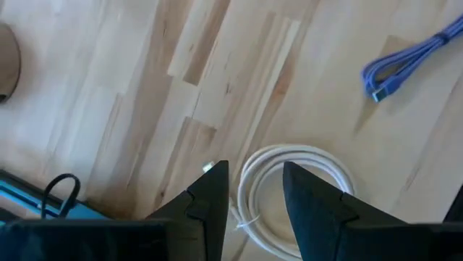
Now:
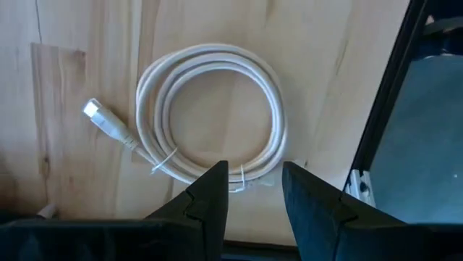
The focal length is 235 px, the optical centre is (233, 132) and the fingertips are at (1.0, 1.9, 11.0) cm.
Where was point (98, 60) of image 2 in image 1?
[223, 137]
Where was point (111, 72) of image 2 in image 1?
[229, 147]
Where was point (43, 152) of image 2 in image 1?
[162, 188]
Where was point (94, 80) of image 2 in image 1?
[216, 149]
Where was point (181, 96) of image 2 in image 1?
[274, 177]
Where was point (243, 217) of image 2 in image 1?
out of view
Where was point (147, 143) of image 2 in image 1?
[241, 205]
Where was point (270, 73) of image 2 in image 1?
[348, 175]
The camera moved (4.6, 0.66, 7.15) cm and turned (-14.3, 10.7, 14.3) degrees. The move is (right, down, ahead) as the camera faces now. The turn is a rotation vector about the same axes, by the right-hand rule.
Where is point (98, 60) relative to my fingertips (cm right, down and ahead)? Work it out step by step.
In image 1: (223, 137)
Lens distortion: small
With the camera's turn undone = (223, 137) rotated by (14.3, -10.7, -14.3) degrees = (172, 85)
Shift in x = 172 - 98 = 74 px
Pixels from centre = 172 - 233 = -61 px
Depth = (focal length * move right - pixels from centre * move ahead) / shift = (235 * 4.6 - (-61) * 7.15) / 74 = (1081 - (-436.15)) / 74 = 1517.15 / 74 = 20.5 cm
Right of the camera = (x - centre x) * depth / focal length = (98 - 233) * 20.5 / 235 = -11.8 cm
Down from the camera = (y - centre y) * depth / focal length = (60 - 132) * 20.5 / 235 = -6.3 cm
From the fingertips = (right, down, depth) - fingertips = (-11.8, -6.3, 20.5) - (1.0, 1.9, 11.0) = (-12.8, -8.2, 9.5) cm
Between the fingers? no
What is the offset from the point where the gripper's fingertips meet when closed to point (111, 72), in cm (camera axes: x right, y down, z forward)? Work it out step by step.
In image 1: (229, 147)
Lens distortion: small
With the camera's turn undone = (229, 147) rotated by (14.3, -10.7, -14.3) degrees = (181, 94)
Shift in x = 181 - 111 = 70 px
Pixels from centre = 181 - 233 = -52 px
Depth = (focal length * move right - pixels from centre * move ahead) / shift = (235 * 4.6 - (-52) * 7.15) / 70 = (1081 - (-371.8)) / 70 = 1452.8 / 70 = 20.8 cm
Right of the camera = (x - centre x) * depth / focal length = (111 - 233) * 20.8 / 235 = -10.8 cm
Down from the camera = (y - centre y) * depth / focal length = (72 - 132) * 20.8 / 235 = -5.3 cm
From the fingertips = (right, down, depth) - fingertips = (-10.8, -5.3, 20.8) - (1.0, 1.9, 11.0) = (-11.8, -7.2, 9.8) cm
Between the fingers? no
